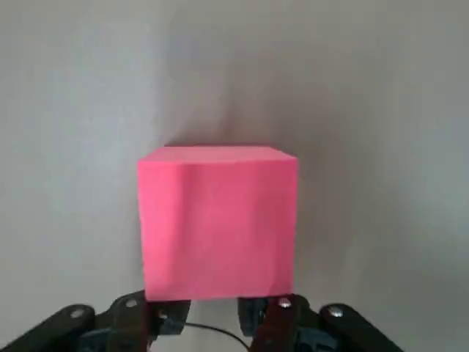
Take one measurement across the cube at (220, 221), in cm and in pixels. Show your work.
Physical span ≈ 5.7 cm
Endpoints: (140, 224), (295, 220)
Span in the image = √((295 − 140)² + (224 − 220)²) = 155 px
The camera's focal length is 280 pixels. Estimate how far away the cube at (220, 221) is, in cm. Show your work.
Depth = focal length × physical span ÷ span in the image = 280 × 5.7 ÷ 155 = 10.3 cm
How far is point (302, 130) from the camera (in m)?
0.168
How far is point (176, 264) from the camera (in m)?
0.106
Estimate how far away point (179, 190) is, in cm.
10.1
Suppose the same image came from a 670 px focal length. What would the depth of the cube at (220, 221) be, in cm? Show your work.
Depth = focal length × physical span ÷ span in the image = 670 × 5.7 ÷ 155 = 24.6 cm
